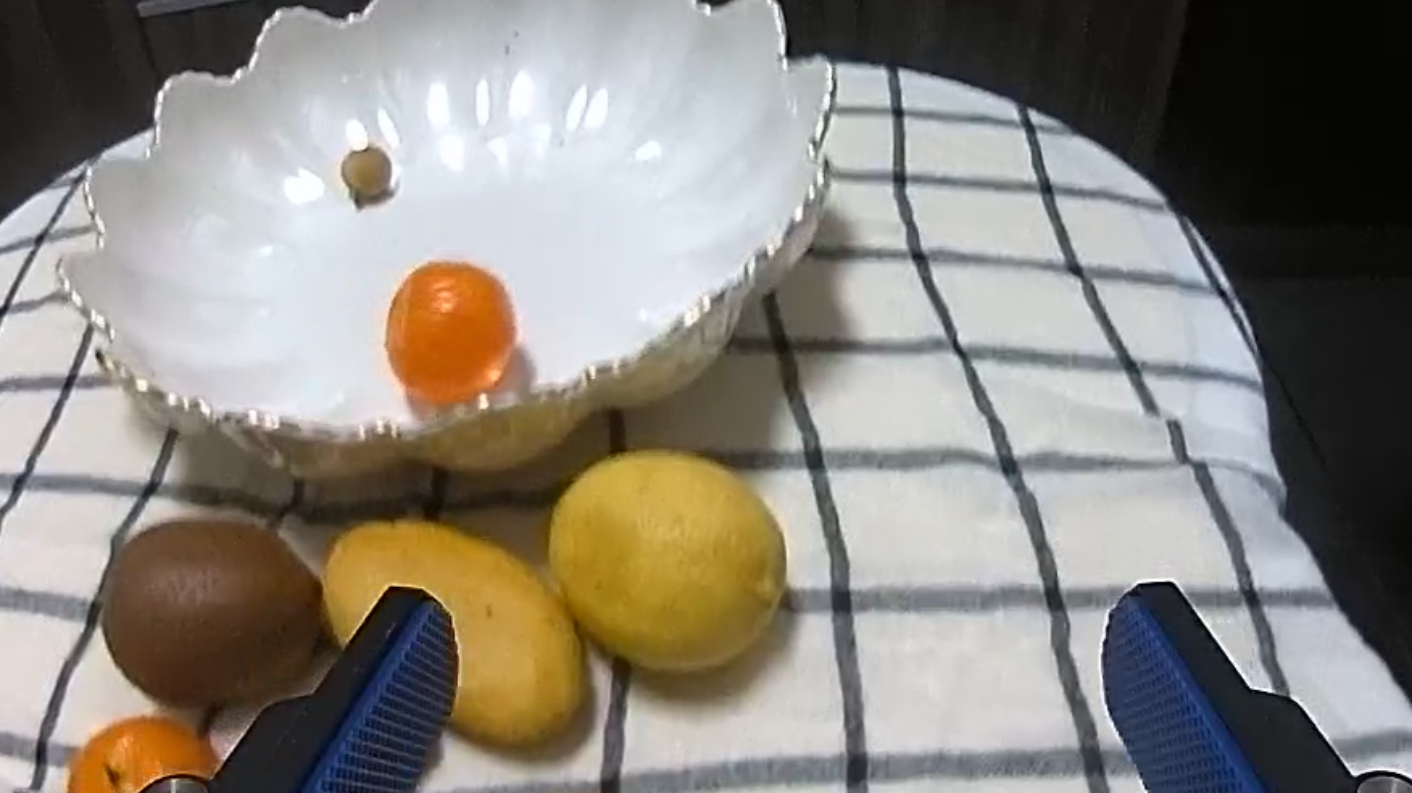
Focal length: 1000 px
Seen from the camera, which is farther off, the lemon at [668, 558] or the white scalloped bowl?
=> the white scalloped bowl
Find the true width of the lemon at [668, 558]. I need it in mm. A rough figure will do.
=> 60 mm
